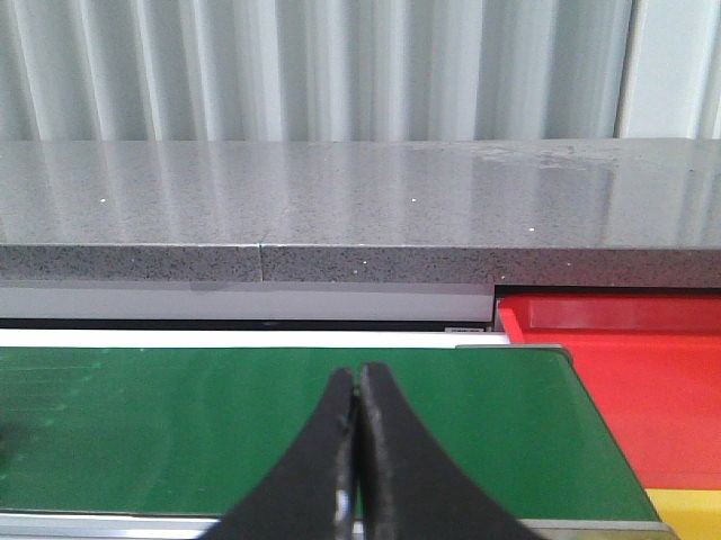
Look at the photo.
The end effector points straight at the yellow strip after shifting 0.177 m to the right and 0.164 m down.
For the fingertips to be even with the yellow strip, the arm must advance 0.138 m.
